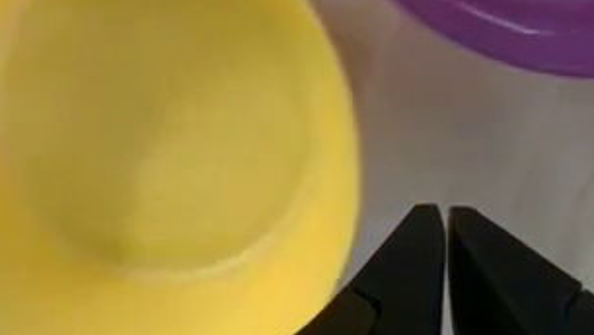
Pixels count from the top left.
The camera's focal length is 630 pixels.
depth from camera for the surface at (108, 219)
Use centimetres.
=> Around 18.7 cm.
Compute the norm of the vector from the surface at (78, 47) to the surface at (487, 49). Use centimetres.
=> Roughly 11.3 cm.
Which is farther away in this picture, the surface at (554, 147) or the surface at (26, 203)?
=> Probably the surface at (26, 203).
